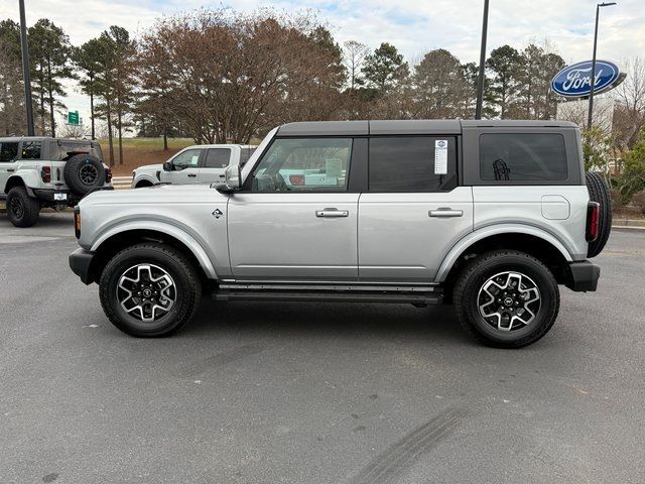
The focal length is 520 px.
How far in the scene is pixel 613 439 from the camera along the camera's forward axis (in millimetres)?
2992

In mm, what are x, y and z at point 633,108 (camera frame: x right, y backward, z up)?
(14811, -24906, 6361)

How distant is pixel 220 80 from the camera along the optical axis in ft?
71.4

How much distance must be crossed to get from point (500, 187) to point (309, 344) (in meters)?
2.09

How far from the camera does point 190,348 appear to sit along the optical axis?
4418 mm

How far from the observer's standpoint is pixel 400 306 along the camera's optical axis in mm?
5762

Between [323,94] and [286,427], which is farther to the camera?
[323,94]

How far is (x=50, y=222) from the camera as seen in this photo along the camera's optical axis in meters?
12.8

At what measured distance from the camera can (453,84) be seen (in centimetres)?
3481

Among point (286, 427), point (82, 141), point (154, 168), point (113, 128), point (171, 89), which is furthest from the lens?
point (113, 128)

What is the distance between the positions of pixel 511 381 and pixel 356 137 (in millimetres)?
2312

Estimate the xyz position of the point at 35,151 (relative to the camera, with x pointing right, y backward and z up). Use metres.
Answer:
(-6.40, -11.66, 2.01)

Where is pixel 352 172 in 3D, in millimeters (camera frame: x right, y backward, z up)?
(255, -4480, 592)

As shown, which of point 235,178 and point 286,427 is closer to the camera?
point 286,427

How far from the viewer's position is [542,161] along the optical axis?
4332 millimetres

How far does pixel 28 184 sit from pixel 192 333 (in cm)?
869

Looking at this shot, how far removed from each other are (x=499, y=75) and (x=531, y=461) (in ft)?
185

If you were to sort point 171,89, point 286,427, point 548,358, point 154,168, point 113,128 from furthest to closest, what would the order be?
point 113,128 → point 171,89 → point 154,168 → point 548,358 → point 286,427

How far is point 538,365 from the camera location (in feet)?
13.4

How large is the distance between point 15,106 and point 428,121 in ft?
128

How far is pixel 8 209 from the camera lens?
470 inches

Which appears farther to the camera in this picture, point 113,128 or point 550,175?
point 113,128

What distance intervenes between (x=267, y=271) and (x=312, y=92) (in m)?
21.2
